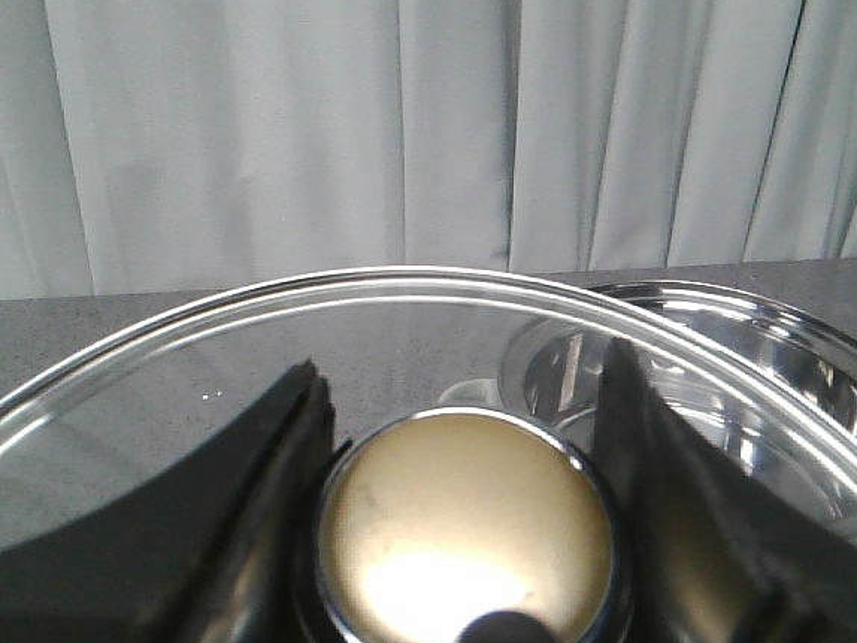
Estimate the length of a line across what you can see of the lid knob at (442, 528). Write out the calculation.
Real span ≈ 4.0 cm
Endpoints: (317, 528), (620, 528)
Span in the image = 620 − 317 = 303 px
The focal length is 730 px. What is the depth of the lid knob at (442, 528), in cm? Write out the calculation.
Distance from the camera = focal length × real span ÷ span in the image = 730 × 4.0 ÷ 303 = 9.6 cm
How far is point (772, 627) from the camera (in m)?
0.068
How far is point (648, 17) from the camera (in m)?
0.725
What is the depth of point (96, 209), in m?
0.716
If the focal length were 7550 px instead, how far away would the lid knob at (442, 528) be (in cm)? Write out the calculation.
Distance from the camera = focal length × real span ÷ span in the image = 7550 × 4.0 ÷ 303 = 99.7 cm
